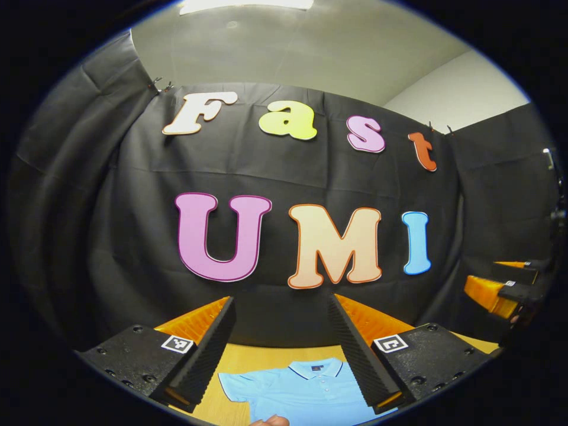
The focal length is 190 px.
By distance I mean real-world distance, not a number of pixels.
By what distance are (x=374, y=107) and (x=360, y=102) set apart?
8.3cm

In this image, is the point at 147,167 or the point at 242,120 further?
the point at 242,120

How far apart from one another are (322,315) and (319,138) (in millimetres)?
734

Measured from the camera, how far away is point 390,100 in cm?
179.4

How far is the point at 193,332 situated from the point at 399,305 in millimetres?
750

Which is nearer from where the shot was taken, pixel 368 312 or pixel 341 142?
pixel 368 312

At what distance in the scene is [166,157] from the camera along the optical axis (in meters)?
0.573

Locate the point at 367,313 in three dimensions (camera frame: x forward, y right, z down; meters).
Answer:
(0.104, 0.057, 0.078)

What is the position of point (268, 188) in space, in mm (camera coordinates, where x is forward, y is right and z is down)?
(588, -47, -88)

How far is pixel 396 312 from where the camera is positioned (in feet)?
1.773

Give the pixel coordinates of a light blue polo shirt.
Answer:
(307,391)

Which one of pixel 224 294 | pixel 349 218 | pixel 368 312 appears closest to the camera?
pixel 368 312

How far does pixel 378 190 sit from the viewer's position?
0.645m

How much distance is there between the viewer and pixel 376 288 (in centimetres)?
54.4

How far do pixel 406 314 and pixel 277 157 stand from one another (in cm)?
87.3

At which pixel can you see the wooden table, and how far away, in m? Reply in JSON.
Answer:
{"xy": [251, 357], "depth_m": 0.432}

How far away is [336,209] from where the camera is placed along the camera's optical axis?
0.605m

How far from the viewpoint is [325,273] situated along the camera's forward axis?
54.0 centimetres

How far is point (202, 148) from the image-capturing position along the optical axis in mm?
601
